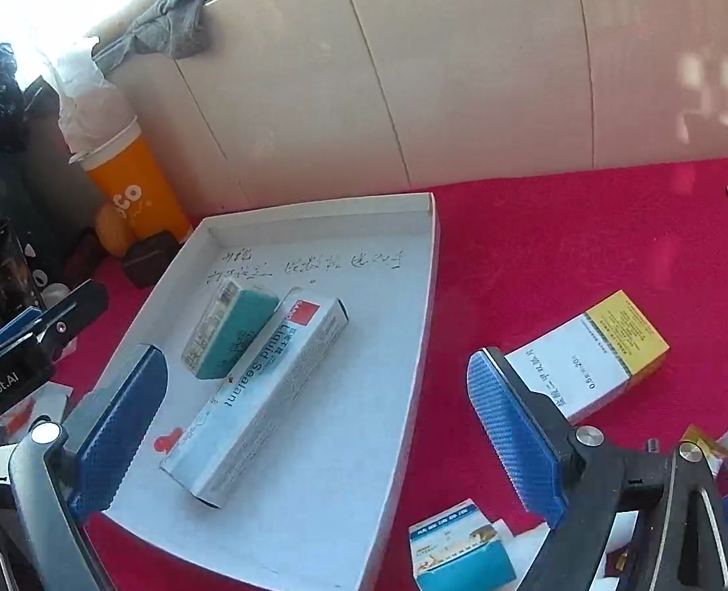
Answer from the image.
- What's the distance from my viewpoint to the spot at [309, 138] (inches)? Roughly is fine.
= 15
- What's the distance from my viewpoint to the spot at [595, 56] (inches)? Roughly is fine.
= 11
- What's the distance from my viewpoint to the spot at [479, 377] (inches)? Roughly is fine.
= 4
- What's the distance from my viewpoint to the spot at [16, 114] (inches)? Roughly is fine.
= 15
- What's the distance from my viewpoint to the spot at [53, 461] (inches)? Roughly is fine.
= 2
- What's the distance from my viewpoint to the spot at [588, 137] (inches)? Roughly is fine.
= 13
